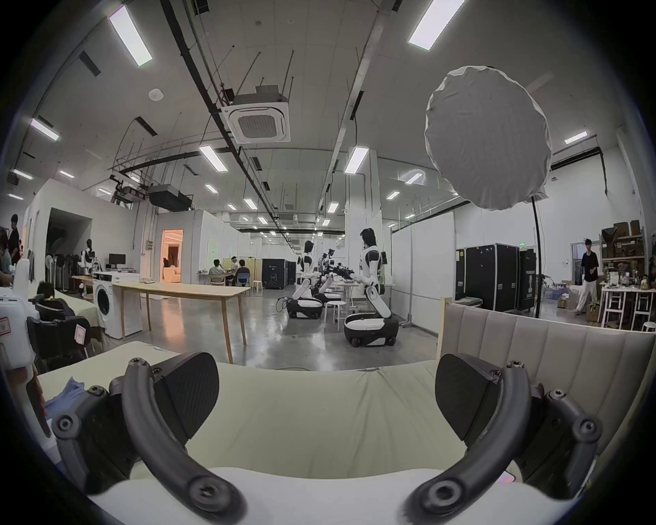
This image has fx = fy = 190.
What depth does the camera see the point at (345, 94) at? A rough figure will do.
It's 3.6 m away.

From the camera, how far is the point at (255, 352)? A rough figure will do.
About 2.1 m from the camera.

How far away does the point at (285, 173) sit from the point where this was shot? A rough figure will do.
7.5 m or so.

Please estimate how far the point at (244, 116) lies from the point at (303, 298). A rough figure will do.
It's about 3.5 m.

